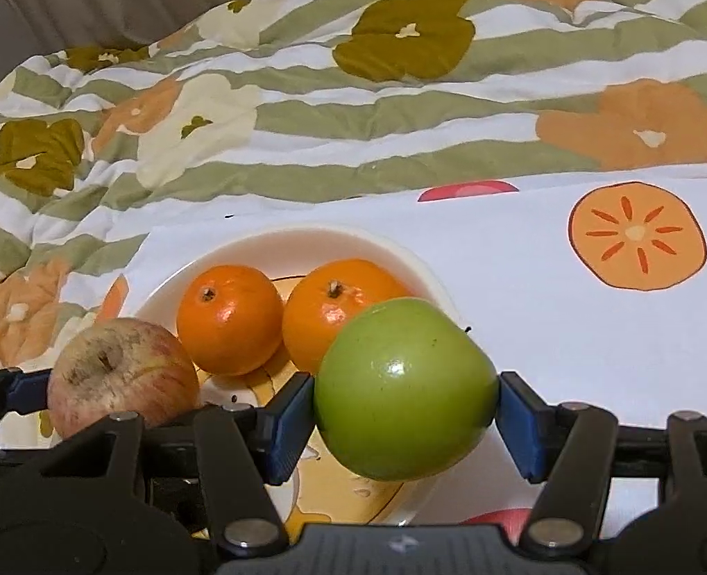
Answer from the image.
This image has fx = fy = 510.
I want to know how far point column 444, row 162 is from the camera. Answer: ~625 millimetres
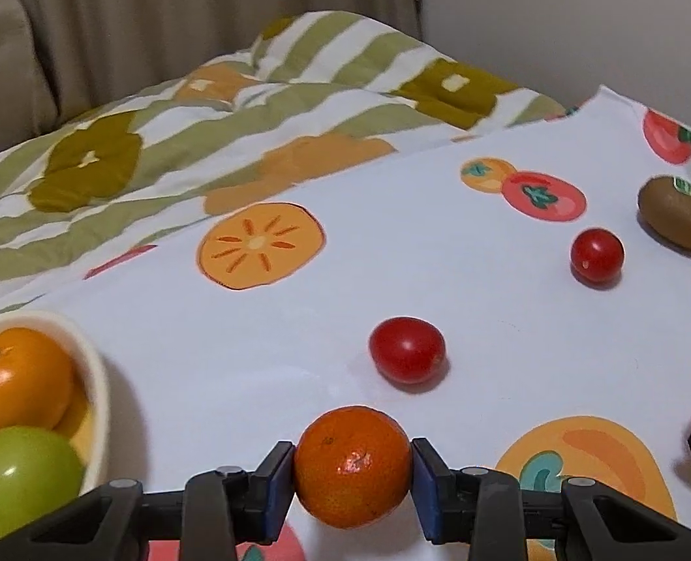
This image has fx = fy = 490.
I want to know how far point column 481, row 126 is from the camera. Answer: ~740 millimetres
